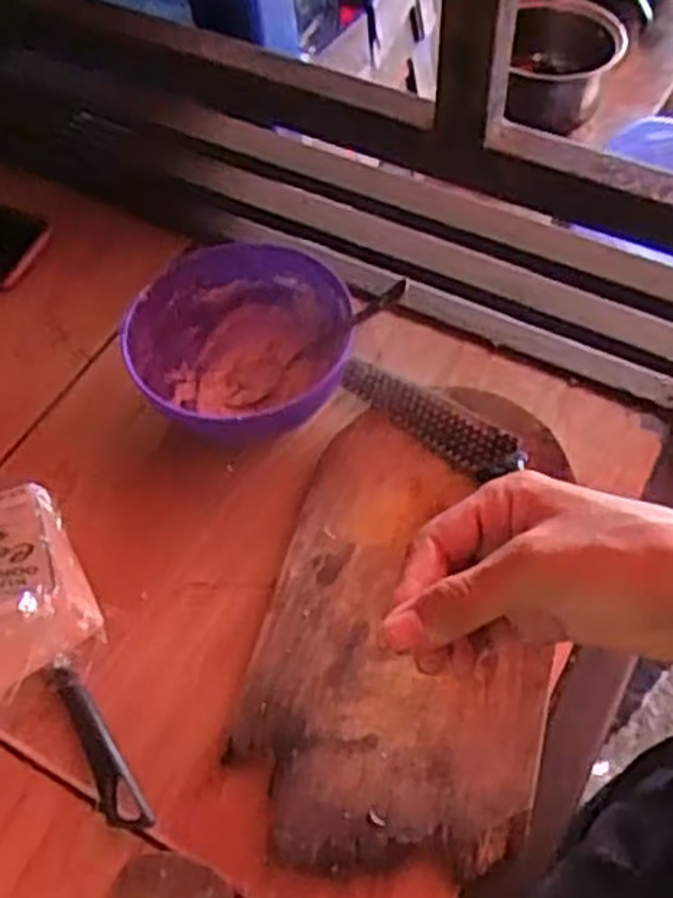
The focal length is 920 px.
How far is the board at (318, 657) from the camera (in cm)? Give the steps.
Endpoints: (441, 387), (364, 872)
True size ≈ 29.4 cm
Size in pixels = sqrt((441 - 364)^2 + (872 - 387)^2) = 491 px
Depth = focal length * true size / size in pixels = 920 * 29.4 / 491 = 55.1 cm
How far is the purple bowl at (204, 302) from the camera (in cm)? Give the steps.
Endpoints: (119, 338), (352, 338)
True size ≈ 15.8 cm
Size in pixels = 352 - 119 = 233 px
Depth = focal length * true size / size in pixels = 920 * 15.8 / 233 = 62.4 cm
